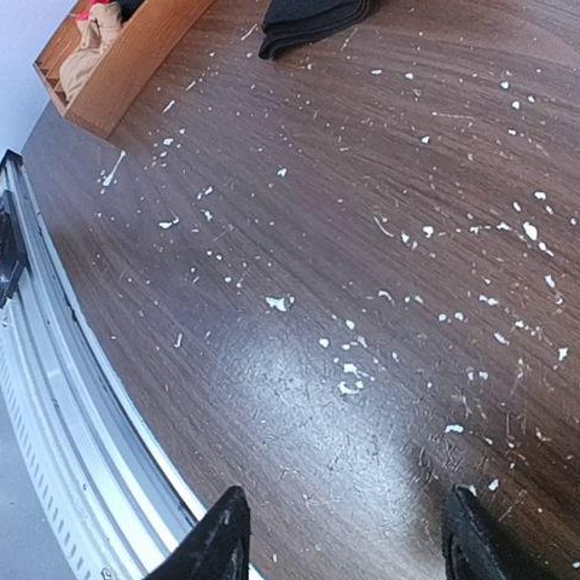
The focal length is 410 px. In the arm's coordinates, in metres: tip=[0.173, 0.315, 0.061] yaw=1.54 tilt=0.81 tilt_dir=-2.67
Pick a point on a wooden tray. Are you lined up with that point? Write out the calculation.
Wooden tray: pixel (160, 23)
Where the gripper would land, going straight down: (411, 472)
Error right in the image ≈ -0.173 m
Error up in the image ≈ 0.313 m
Image right, in the arm's axes = (cos(yaw), sin(yaw)) = (cos(1.54), sin(1.54)) = (0.031, 1.000)
Image up, in the arm's axes = (-sin(yaw), cos(yaw)) = (-1.000, 0.031)
Move = error right × image right + error up × image up = -0.173 × (0.031, 1.000) + 0.313 × (-1.000, 0.031) = (-0.318, -0.163) m
Target = tip + move = (0.173, 0.315) + (-0.318, -0.163) = (-0.145, 0.152) m
Length of the move = √((-0.318)² + (-0.163)²) = 0.357 m
Lined up (within 0.02 m)? 0.357 ≥ 0.02, so no
